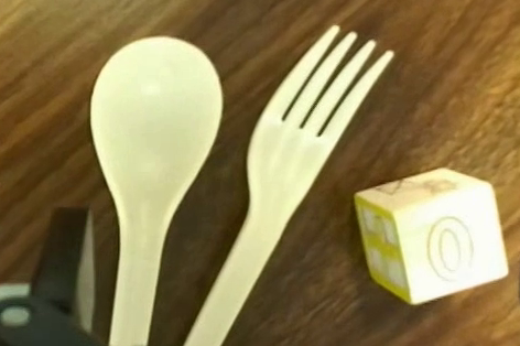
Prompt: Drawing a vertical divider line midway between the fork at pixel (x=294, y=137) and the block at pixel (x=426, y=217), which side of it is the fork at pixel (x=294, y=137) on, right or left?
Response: Left

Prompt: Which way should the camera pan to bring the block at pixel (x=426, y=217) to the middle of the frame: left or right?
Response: Right

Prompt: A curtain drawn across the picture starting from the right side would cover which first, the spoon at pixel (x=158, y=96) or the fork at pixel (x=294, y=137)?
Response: The fork

